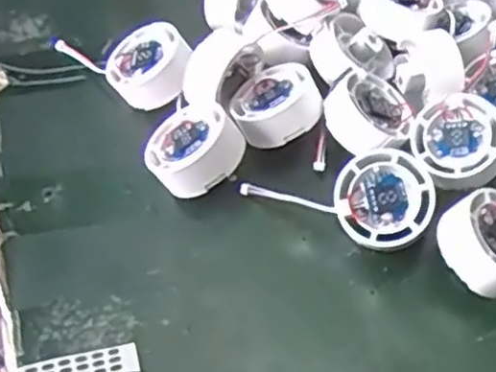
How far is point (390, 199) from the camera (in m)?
0.386
